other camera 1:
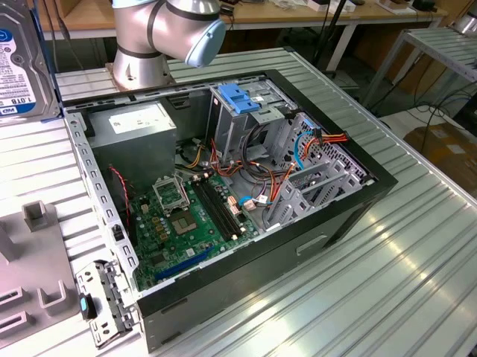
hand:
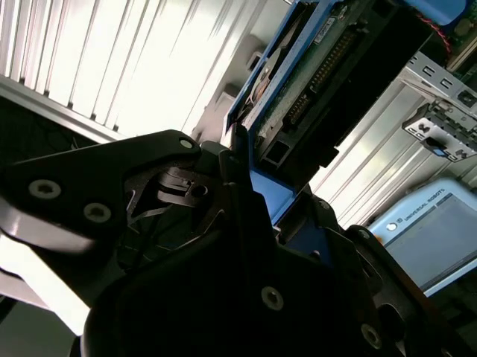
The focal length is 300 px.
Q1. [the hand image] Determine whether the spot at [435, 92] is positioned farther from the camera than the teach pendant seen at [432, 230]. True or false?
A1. False.

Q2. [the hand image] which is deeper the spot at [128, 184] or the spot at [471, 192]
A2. The spot at [471, 192].

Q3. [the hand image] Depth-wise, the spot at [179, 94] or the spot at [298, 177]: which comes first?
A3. The spot at [298, 177].

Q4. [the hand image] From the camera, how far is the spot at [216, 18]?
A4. About 15.9 inches.

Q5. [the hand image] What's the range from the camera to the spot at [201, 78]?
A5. About 17.6 inches.

